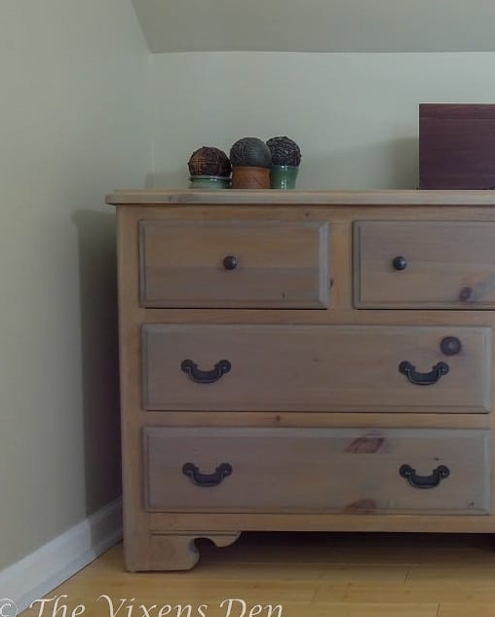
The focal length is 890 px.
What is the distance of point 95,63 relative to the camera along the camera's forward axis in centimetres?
202

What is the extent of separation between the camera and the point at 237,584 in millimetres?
1739

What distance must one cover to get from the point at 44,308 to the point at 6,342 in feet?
0.53

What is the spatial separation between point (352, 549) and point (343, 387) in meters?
0.43

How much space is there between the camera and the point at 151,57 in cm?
236

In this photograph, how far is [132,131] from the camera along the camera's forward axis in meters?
2.25

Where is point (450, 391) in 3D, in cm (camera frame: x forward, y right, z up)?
(175, 40, -16)

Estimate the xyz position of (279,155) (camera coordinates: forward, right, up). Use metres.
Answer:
(2.11, 0.08, 0.36)

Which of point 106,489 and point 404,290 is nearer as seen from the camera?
point 404,290

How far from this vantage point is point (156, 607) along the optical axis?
5.27 ft

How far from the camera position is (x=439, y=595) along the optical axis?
5.46 feet

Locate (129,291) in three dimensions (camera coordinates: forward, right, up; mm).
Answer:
(1770, -237, 33)

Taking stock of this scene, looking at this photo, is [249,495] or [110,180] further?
[110,180]

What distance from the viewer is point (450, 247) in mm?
1744

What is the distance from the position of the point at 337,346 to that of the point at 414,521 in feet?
1.26

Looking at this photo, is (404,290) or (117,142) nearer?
(404,290)

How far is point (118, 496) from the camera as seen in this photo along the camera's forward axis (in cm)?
213

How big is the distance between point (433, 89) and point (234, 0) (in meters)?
0.55

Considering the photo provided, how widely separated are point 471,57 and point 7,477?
1.54 metres

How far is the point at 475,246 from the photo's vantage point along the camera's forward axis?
1741mm

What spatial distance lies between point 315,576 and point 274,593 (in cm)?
13
